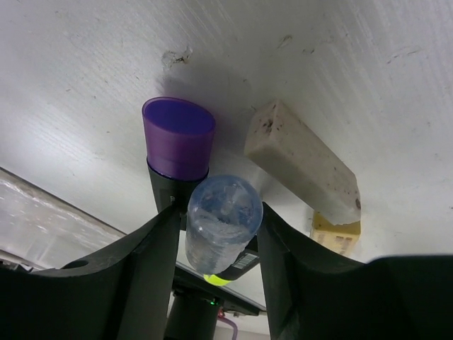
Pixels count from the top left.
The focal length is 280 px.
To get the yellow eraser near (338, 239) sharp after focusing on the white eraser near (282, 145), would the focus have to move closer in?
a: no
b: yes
a
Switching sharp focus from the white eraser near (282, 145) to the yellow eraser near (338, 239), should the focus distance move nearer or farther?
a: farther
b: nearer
a
